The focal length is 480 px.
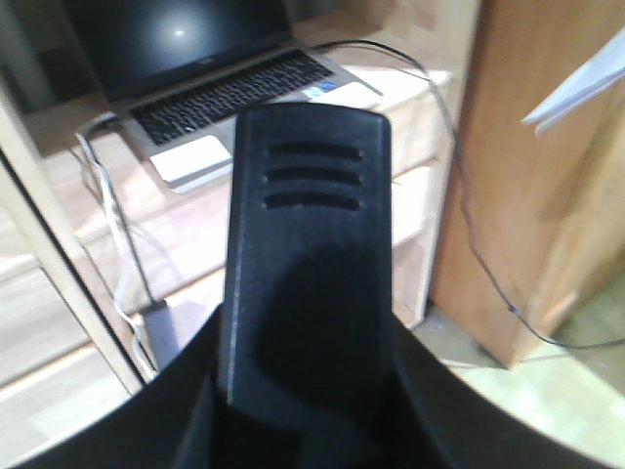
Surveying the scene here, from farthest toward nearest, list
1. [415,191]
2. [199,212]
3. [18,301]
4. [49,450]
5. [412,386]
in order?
[415,191]
[199,212]
[18,301]
[412,386]
[49,450]

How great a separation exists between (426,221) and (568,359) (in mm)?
603

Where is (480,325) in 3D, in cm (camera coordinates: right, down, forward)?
(44.3, 28.1, 118.8)

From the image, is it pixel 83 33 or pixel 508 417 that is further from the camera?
pixel 83 33

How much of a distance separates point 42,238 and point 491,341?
104.9cm

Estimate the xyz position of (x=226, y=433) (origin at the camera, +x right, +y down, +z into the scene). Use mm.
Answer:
(-14, 40, 87)

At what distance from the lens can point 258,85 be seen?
0.705m

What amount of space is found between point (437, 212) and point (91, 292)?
0.638 m

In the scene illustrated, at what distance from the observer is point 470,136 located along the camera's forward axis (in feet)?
2.751

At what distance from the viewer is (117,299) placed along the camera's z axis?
1.958 ft

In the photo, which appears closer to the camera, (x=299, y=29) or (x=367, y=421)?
(x=367, y=421)

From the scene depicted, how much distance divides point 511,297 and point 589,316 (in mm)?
407

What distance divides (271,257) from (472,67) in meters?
0.760

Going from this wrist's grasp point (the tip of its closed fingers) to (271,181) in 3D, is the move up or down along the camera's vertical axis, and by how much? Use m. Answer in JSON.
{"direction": "up", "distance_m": 0.037}

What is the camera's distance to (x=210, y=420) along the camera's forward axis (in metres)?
0.089

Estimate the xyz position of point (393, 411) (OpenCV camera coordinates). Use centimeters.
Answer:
(1.8, 3.9, 9.3)

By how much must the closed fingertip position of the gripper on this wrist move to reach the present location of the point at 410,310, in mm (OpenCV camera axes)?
(268, 211, 1059)

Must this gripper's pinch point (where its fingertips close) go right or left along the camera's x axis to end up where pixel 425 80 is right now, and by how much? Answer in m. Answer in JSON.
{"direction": "right", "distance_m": 0.182}

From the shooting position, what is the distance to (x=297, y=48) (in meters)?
0.772

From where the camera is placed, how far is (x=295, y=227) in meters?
0.097

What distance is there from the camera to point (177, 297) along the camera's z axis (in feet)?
2.144

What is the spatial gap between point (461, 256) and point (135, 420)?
109.0 cm

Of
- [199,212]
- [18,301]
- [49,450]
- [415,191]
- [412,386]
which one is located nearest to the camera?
[49,450]

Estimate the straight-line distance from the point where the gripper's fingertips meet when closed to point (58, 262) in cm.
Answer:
47.9

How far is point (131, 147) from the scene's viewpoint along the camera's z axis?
63.5 cm

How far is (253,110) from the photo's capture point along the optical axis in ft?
0.352

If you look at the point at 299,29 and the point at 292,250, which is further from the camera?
the point at 299,29
